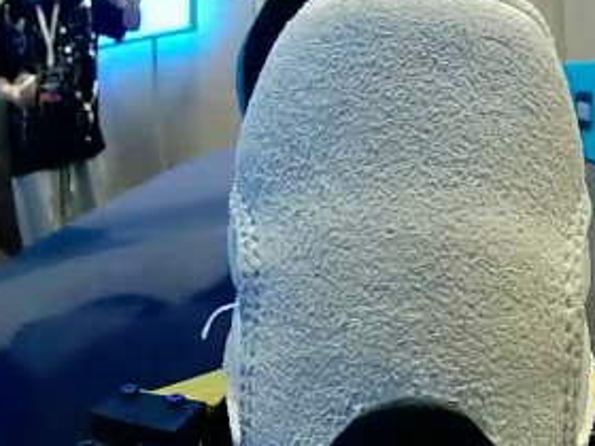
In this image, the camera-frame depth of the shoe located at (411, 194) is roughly 6.7 cm.
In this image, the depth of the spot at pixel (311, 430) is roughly 6.6 cm.
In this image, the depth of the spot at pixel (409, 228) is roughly 6.6 cm.
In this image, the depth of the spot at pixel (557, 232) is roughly 6.6 cm.
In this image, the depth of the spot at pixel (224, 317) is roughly 23.4 cm.
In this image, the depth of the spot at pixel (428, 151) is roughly 6.7 cm.
